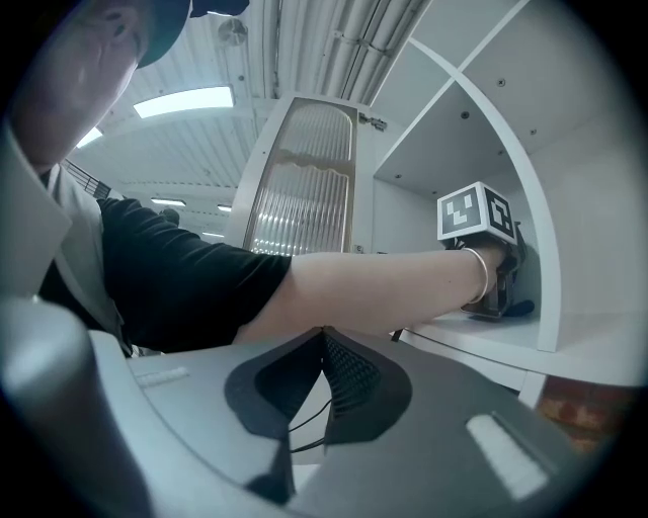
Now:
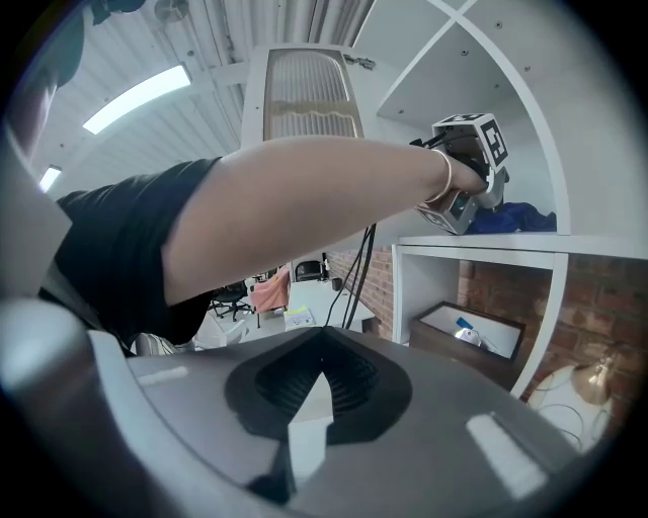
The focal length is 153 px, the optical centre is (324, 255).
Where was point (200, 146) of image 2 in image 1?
[230, 165]
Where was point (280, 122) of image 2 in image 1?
[280, 171]
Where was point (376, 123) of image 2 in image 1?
[370, 186]
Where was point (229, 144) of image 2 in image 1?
hidden
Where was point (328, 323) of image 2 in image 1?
hidden
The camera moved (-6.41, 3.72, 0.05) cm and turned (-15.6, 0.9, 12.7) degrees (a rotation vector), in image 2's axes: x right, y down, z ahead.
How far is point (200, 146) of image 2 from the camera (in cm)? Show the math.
Match in image 1: (230, 165)
Lens distortion: too large to triangulate
Estimated depth ≈ 165.9 cm
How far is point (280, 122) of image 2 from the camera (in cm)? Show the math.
Match in image 1: (280, 171)
Lens distortion: too large to triangulate
Estimated depth ≈ 25.7 cm
